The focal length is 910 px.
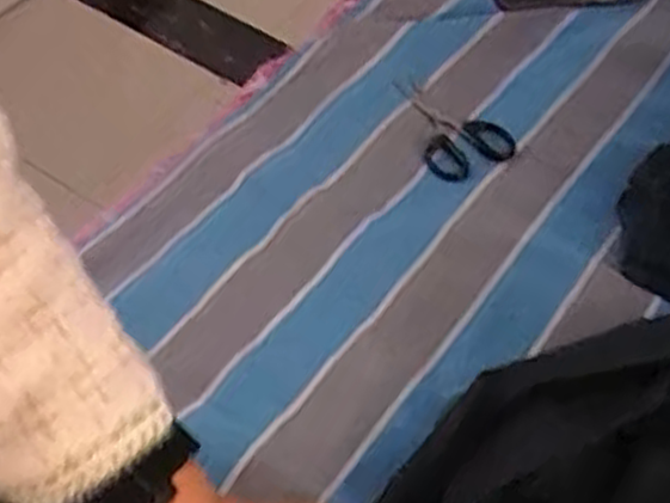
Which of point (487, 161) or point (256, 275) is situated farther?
point (487, 161)

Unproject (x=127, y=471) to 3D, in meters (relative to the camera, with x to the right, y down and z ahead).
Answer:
(-0.095, 0.100, 0.427)

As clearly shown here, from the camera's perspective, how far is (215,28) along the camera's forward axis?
72.83 inches

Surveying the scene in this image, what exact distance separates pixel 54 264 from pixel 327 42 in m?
0.473

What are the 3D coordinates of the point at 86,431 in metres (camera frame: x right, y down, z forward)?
(-0.111, 0.081, 0.420)

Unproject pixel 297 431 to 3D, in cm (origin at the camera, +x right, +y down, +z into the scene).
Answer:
(-2.3, 11.5, 58.9)

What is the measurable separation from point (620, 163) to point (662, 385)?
230 mm

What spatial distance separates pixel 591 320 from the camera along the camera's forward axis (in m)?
0.635

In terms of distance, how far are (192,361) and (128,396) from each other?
0.525 ft

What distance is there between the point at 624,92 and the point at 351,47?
25.7cm

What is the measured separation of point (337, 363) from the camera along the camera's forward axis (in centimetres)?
62.3

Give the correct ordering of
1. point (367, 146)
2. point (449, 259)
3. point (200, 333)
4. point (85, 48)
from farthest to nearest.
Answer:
point (85, 48)
point (367, 146)
point (449, 259)
point (200, 333)

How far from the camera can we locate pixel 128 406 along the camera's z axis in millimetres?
433

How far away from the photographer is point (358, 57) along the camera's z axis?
31.24 inches

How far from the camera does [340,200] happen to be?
2.416 ft

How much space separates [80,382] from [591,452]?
313mm

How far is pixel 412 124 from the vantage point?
2.522 ft

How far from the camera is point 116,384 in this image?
432mm

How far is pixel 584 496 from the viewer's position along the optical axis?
54.1 cm

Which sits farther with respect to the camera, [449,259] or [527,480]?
[449,259]

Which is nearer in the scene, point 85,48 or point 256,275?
point 256,275

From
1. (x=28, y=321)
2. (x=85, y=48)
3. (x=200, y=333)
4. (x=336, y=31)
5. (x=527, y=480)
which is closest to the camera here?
(x=28, y=321)

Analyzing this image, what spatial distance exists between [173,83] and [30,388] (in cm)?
143.5
